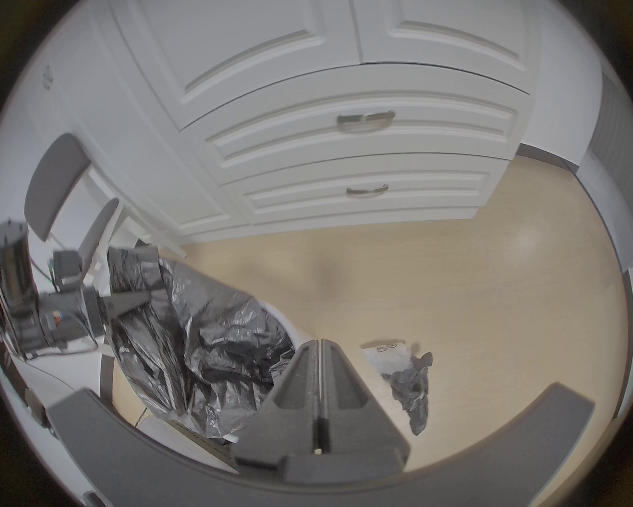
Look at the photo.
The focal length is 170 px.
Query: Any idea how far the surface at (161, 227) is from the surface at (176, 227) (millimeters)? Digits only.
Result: 110
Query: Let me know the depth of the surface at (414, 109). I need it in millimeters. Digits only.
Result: 230
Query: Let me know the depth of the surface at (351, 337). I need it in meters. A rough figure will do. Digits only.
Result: 0.41
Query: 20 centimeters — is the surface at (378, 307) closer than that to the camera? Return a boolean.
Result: false
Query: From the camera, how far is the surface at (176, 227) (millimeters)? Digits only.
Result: 606
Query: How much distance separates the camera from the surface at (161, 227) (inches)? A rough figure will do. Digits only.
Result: 24
